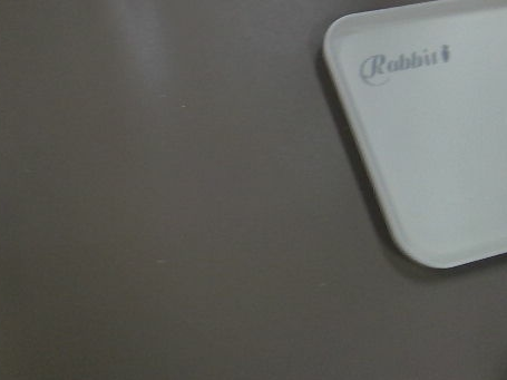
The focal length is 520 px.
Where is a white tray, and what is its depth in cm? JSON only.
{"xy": [444, 81], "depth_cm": 43.1}
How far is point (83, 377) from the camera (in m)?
0.359
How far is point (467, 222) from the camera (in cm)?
40.2
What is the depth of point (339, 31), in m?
0.439
